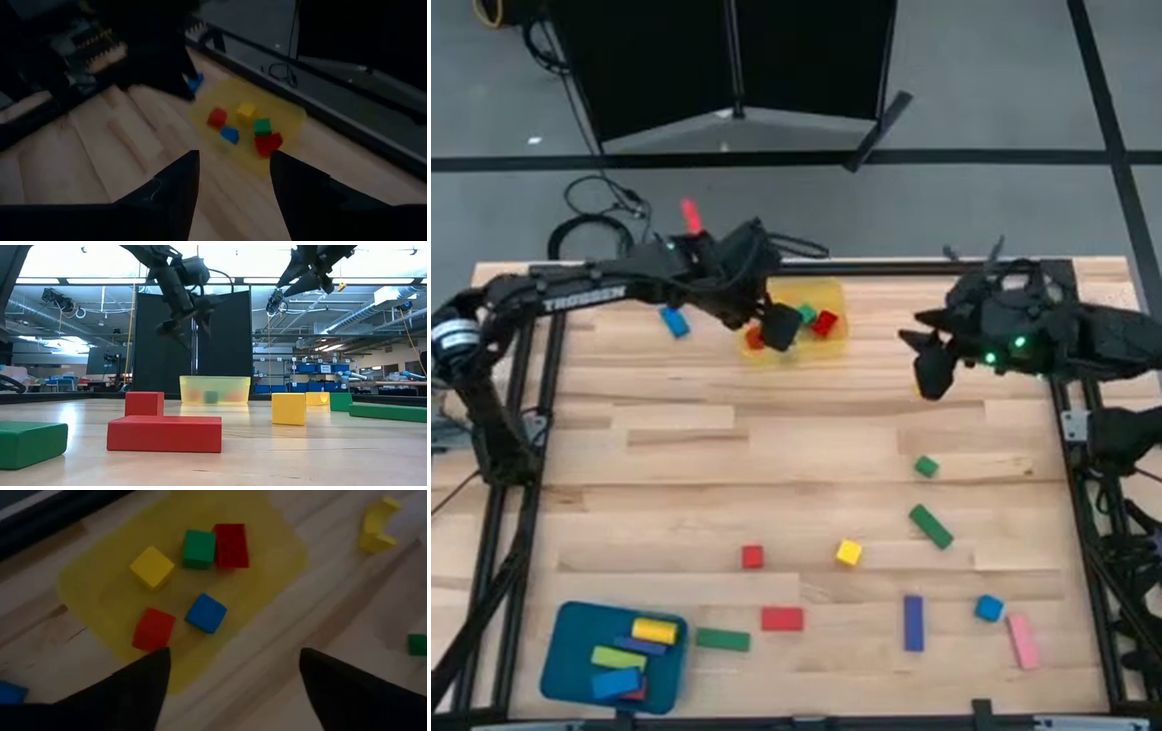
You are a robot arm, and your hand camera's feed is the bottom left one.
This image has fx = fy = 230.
**I'm trying to aim at the yellow block located at (377, 529) — tell me the sideways and up/down shift.
Options: left by 0.20 m and up by 0.07 m | left by 0.20 m and down by 0.07 m | right by 0.20 m and down by 0.07 m | right by 0.20 m and up by 0.07 m**
right by 0.20 m and up by 0.07 m

**At what distance from the camera does the yellow block located at (377, 529) appear?
Options: 0.10 m | 0.17 m | 0.30 m | 0.51 m**
0.30 m

